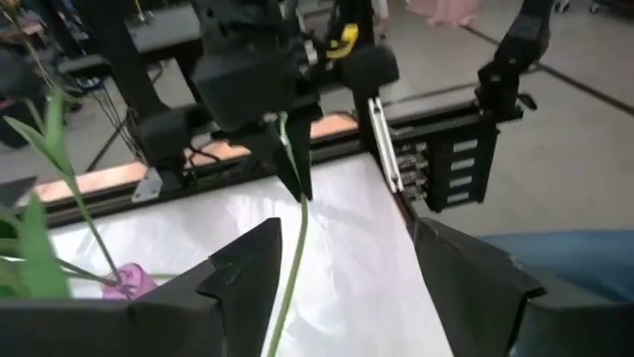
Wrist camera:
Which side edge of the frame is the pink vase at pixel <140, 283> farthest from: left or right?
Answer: Right.
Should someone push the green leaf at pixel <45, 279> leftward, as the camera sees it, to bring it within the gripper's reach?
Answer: No.
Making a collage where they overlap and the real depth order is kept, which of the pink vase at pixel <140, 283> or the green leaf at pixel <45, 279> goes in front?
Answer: The green leaf.
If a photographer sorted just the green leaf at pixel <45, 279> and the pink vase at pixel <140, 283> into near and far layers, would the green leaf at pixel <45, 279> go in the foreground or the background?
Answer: The foreground.
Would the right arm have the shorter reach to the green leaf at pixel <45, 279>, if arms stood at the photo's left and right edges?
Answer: No.
